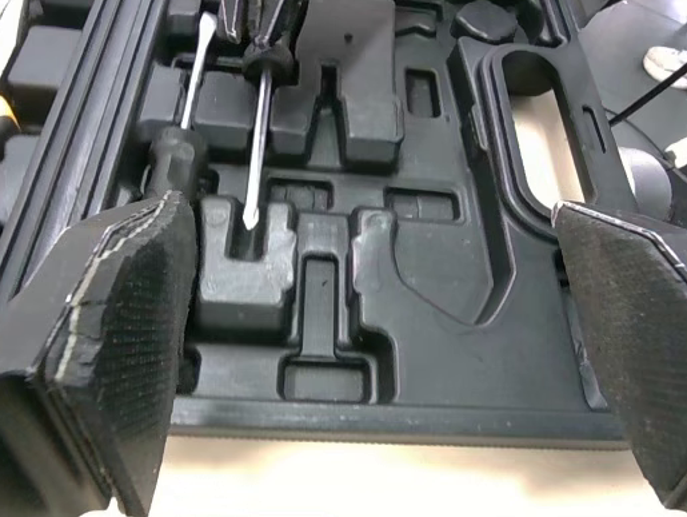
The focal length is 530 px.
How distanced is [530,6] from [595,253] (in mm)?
204

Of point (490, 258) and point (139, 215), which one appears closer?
point (139, 215)

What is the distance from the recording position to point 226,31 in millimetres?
178

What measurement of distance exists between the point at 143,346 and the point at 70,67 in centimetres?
15.1

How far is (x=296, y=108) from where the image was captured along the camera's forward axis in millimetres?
188

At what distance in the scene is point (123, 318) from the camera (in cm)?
6.4

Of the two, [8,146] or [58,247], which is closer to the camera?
[58,247]

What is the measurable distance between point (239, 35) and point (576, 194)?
5.30 inches

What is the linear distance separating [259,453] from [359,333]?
1.70 inches

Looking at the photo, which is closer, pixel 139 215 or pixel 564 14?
pixel 139 215

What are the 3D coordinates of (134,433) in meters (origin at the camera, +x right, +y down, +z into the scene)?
(-0.027, 0.022, 0.067)

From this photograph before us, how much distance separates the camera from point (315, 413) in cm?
13.4

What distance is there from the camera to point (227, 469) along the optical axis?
142 millimetres

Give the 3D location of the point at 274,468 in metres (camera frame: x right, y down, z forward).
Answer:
(-0.019, 0.057, 0.144)

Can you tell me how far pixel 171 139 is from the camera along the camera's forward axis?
17.0 cm

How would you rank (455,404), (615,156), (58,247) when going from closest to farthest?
(58,247) → (455,404) → (615,156)

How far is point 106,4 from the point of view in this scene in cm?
20.4

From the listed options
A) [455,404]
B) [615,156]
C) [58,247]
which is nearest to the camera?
[58,247]

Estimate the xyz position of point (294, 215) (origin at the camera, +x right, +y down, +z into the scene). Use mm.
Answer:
(-16, -14, 168)

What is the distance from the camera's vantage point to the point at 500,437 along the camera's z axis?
5.26 inches

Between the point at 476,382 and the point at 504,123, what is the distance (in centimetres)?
10.0

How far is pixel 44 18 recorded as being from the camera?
21.0 centimetres
